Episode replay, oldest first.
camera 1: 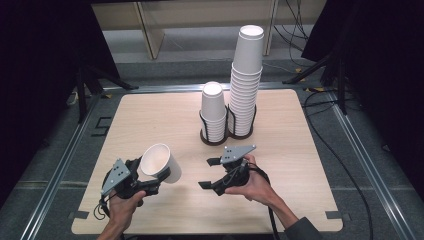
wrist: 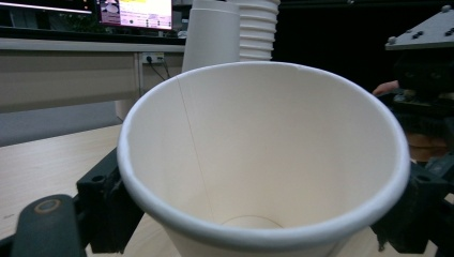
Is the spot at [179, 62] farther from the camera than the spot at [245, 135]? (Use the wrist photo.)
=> yes
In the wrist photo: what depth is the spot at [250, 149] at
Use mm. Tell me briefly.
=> Estimated at 130 millimetres.
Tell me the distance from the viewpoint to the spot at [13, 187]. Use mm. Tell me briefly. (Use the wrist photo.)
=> Roughly 294 millimetres from the viewpoint.
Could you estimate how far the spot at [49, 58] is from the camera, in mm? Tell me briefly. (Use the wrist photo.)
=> Around 1352 millimetres.
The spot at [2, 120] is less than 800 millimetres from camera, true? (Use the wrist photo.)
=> no
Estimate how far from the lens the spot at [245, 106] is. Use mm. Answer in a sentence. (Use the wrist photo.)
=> That's 125 millimetres.
